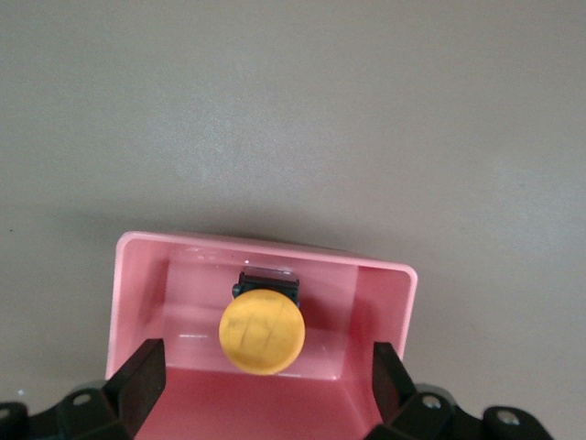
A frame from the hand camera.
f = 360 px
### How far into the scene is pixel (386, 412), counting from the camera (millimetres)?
Roughly 125 millimetres

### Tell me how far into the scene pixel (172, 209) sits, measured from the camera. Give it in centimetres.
Roughly 22.9 centimetres

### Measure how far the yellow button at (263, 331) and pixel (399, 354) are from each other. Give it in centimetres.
Roughly 7.9 centimetres

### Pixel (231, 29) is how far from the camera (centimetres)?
Roughly 22.3 centimetres

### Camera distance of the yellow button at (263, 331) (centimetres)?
Roughly 15.8 centimetres

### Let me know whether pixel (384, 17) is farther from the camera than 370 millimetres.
No

